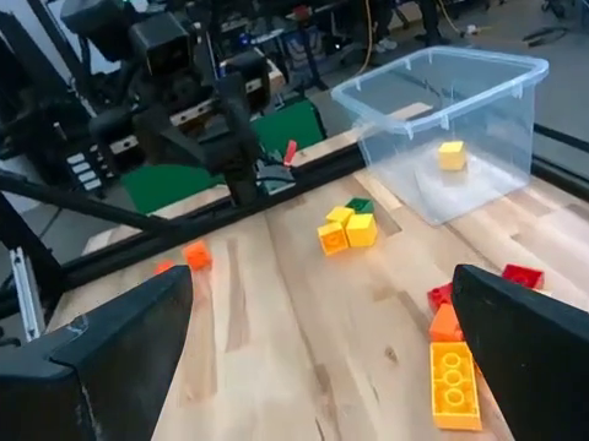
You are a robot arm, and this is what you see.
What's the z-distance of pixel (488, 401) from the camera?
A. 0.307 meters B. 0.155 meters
A. 0.307 meters

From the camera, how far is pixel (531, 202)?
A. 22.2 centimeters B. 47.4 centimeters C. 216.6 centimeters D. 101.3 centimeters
B. 47.4 centimeters

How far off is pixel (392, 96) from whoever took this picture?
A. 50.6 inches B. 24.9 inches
B. 24.9 inches

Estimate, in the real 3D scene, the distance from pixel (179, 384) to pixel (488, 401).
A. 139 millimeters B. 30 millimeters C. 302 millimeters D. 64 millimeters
C. 302 millimeters

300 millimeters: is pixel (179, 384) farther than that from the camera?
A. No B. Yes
B. Yes

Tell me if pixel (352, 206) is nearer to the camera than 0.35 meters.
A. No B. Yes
A. No

